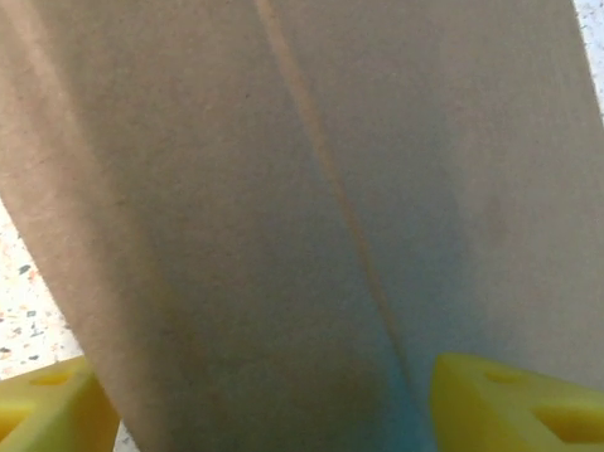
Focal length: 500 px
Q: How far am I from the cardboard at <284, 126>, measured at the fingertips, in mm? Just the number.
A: 47
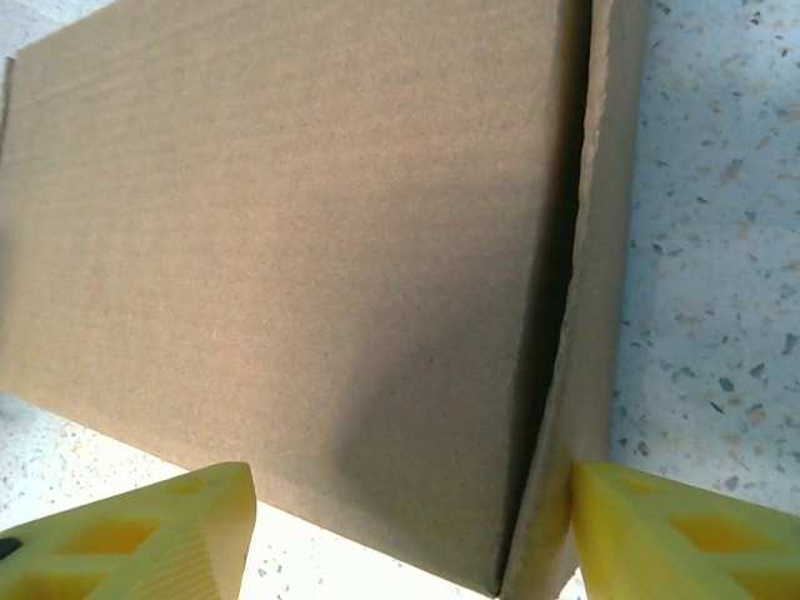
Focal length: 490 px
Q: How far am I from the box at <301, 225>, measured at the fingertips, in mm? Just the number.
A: 67
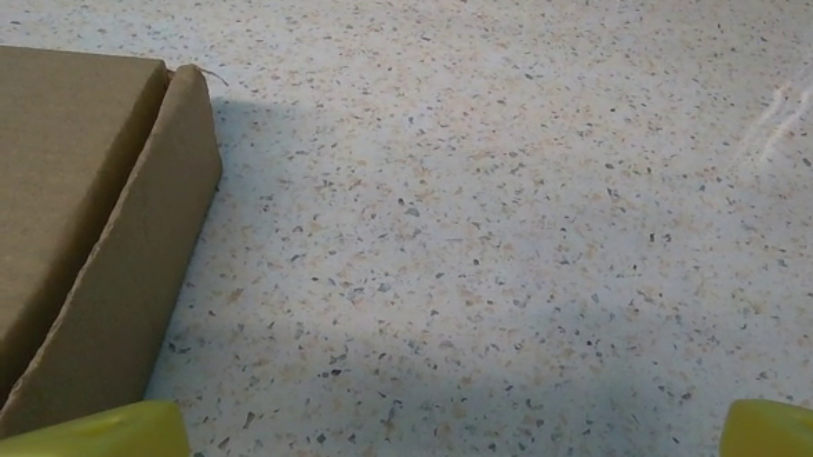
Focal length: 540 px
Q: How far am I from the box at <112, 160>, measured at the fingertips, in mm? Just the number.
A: 117
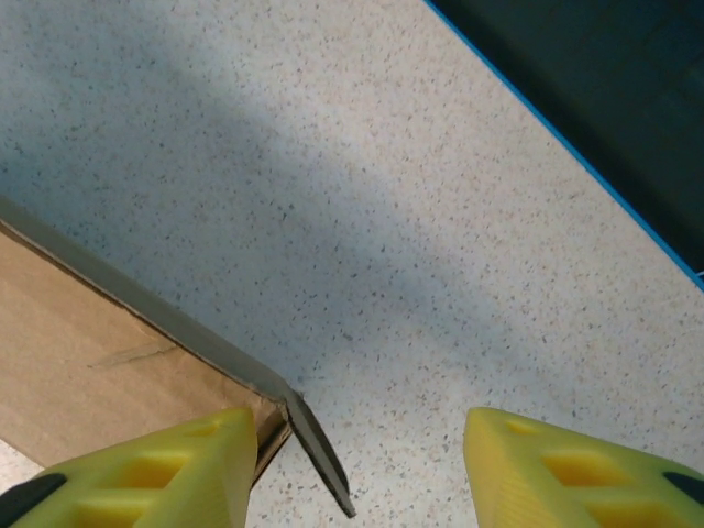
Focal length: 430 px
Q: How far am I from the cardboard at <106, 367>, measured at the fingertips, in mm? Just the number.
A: 80
